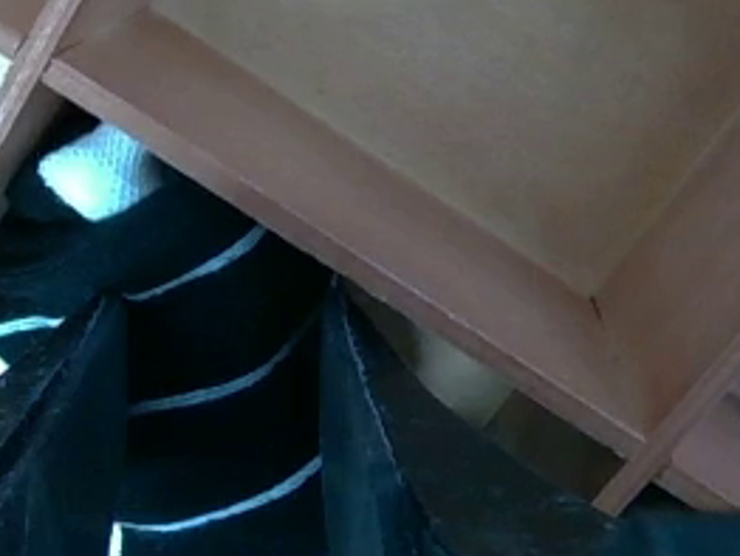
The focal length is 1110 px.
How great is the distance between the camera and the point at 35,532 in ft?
0.31

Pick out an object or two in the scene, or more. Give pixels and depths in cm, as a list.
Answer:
- brown wooden compartment tray [185,125]: 12.7 cm
- black-and-white striped sock [199,492]: 15.0 cm

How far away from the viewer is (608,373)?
146mm

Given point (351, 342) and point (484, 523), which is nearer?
point (484, 523)

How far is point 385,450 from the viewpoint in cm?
9.4

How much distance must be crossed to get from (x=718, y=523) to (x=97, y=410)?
0.320ft

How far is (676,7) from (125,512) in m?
0.10

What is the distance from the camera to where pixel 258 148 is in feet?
0.45

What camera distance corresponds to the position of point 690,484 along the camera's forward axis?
0.443ft

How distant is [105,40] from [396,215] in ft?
0.14

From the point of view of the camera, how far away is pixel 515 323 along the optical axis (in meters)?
0.14

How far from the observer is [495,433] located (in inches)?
6.91

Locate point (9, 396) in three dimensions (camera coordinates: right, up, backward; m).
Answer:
(-0.034, -0.011, -0.103)

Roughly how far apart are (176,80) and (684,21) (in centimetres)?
7.2

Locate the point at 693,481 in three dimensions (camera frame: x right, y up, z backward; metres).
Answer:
(0.037, -0.023, -0.135)

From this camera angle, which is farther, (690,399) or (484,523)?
(690,399)

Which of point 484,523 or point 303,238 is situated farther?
point 303,238

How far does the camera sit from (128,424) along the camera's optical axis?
0.15m
